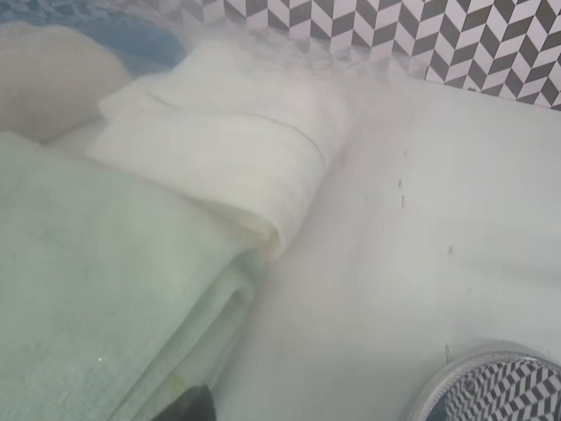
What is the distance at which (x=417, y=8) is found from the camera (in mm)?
376

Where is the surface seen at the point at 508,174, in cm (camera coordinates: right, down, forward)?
(22.0, -3.2, 31.3)

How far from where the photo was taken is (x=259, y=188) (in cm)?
23.8

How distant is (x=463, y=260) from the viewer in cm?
25.1

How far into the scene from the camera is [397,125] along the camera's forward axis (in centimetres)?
34.8

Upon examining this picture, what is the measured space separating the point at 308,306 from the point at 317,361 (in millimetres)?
32

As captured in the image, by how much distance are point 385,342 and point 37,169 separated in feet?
0.709

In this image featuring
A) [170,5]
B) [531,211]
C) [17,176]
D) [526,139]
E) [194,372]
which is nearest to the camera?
[194,372]

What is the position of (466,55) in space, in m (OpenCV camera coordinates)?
(0.223, -0.175, 0.393)

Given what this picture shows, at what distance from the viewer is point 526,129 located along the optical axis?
35.6cm

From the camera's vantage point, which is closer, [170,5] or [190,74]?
[190,74]

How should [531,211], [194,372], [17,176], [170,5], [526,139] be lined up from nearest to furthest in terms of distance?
[194,372] < [17,176] < [531,211] < [526,139] < [170,5]

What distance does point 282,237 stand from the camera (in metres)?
0.229

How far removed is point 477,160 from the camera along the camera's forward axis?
32.1cm

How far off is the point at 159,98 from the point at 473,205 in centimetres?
26.7

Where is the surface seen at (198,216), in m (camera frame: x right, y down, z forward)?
(-0.043, 0.003, 0.218)

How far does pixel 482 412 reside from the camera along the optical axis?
0.177 metres

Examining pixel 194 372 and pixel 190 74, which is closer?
pixel 194 372

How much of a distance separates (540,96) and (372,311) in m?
0.380

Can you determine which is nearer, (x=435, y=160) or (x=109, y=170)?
(x=109, y=170)

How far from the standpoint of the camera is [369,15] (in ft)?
1.300

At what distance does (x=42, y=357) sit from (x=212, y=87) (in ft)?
0.679

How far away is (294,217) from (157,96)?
14.9 cm
